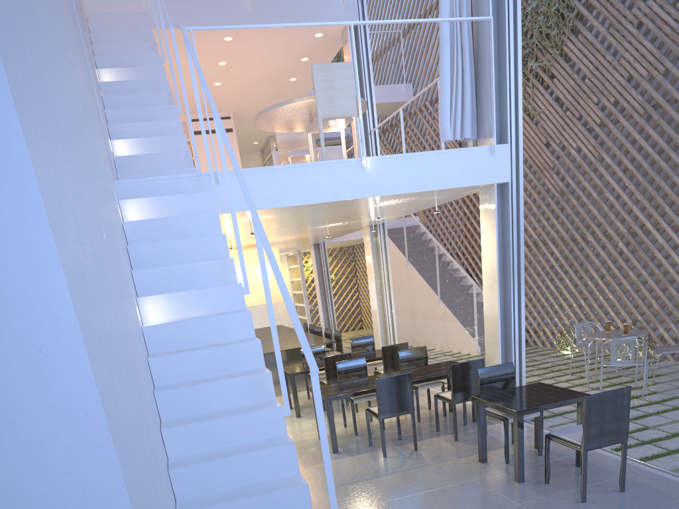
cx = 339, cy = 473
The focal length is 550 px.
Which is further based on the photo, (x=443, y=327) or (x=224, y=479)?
(x=443, y=327)

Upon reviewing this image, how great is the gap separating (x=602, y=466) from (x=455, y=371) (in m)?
0.85

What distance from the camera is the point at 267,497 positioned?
59.3 inches

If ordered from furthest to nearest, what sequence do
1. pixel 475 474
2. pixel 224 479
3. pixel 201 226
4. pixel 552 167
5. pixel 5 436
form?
pixel 552 167
pixel 475 474
pixel 201 226
pixel 224 479
pixel 5 436

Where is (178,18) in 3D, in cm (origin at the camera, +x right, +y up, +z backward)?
(-106, 300, -360)

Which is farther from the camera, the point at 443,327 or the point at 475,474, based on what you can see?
the point at 443,327

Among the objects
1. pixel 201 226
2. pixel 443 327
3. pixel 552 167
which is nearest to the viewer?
pixel 201 226

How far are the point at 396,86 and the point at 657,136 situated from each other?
11.0 feet

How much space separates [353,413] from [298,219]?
114 centimetres

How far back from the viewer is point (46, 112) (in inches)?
31.6

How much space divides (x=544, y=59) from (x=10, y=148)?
5.13 m

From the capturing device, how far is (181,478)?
1.53m

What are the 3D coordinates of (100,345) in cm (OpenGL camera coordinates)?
(-35, 19, -80)

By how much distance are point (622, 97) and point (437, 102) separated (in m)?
2.45

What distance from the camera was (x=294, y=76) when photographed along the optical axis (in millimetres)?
4795

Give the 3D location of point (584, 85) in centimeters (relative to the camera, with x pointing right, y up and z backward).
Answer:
(182, 289, -406)

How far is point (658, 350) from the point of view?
11.3 feet

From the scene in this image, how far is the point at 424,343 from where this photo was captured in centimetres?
600

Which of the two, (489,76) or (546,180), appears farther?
(546,180)

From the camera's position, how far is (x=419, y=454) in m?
2.80

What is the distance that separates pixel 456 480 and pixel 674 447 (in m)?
0.99

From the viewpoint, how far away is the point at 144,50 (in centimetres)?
322

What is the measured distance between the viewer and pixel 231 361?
1802mm
